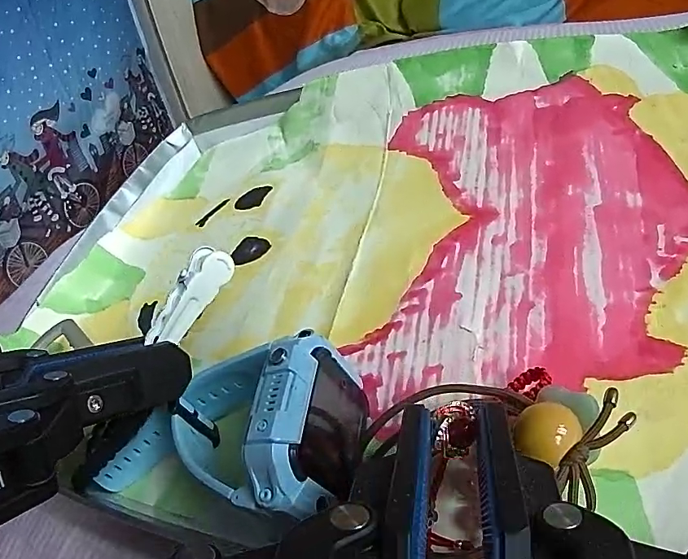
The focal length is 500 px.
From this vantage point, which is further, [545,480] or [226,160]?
[226,160]

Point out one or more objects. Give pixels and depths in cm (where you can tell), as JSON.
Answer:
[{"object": "yellow bead", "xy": [544, 432], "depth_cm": 10.8}, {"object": "blue watch", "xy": [304, 436], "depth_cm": 11.7}, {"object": "red beaded bracelet", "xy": [454, 436]}]

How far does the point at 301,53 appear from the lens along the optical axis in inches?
44.20

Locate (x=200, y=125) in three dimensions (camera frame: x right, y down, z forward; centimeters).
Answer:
(-10.4, -10.7, 33.4)

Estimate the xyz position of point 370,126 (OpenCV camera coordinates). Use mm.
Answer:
(13, -87, 277)

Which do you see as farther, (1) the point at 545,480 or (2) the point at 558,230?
(2) the point at 558,230

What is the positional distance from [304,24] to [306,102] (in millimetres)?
932

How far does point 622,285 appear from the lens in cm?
15.6

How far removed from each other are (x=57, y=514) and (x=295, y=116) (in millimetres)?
256

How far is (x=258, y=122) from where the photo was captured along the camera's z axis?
12.69 inches

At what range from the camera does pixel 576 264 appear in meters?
0.171

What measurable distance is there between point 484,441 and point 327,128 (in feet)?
0.765

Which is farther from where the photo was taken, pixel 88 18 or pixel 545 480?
pixel 88 18

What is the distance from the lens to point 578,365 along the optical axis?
14.1 cm

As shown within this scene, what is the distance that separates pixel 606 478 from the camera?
114 millimetres

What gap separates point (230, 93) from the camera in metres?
1.366

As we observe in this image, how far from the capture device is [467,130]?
0.803ft

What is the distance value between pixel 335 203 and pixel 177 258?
0.310 ft
